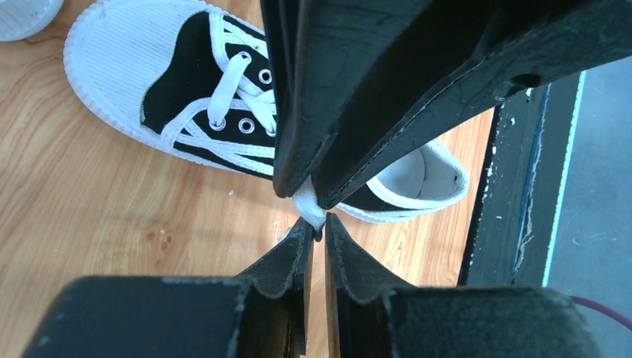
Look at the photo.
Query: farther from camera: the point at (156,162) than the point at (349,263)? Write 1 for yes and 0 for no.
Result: 1
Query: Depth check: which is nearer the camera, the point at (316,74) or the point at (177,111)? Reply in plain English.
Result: The point at (316,74) is nearer the lens.
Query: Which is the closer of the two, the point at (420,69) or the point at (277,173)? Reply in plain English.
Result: The point at (420,69), by the look of it.
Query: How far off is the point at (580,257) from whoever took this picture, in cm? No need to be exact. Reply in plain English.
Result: Close to 40cm.
